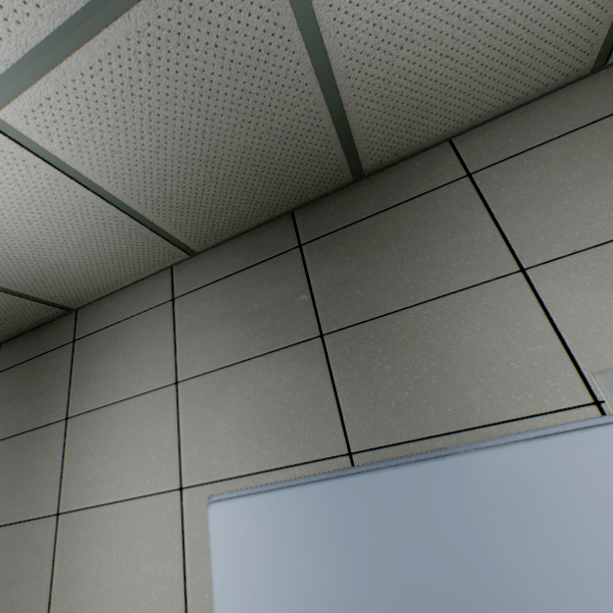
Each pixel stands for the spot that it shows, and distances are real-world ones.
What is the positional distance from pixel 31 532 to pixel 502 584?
2.22 meters

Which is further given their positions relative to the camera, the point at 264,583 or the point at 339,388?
the point at 339,388

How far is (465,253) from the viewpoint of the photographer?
1276mm

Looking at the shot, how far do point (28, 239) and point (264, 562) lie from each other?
169 cm

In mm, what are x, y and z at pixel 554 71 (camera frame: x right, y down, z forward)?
(971, -921, 1243)

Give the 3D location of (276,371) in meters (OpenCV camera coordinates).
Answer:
(-0.14, 0.29, 1.43)

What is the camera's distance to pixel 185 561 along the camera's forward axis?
4.29ft

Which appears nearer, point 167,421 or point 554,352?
point 554,352

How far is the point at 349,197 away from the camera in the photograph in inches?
61.9

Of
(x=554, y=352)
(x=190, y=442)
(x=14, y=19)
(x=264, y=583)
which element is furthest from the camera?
(x=190, y=442)

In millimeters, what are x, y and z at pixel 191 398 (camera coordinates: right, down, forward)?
(-569, 458, 1550)

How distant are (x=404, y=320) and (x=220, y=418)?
0.94m

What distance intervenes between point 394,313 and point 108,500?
166cm

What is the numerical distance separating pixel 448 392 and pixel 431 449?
0.21 metres

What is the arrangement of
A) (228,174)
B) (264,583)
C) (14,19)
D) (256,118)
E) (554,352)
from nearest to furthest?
(14,19)
(264,583)
(554,352)
(256,118)
(228,174)

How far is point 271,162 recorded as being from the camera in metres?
1.35

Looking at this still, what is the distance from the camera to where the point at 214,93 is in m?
1.06

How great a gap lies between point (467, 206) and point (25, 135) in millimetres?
1665

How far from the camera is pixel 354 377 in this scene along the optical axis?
129 cm

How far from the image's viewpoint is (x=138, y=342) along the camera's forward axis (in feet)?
5.92

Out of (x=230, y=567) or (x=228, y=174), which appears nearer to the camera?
(x=230, y=567)

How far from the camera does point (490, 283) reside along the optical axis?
1205 mm

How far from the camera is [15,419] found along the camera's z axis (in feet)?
6.58
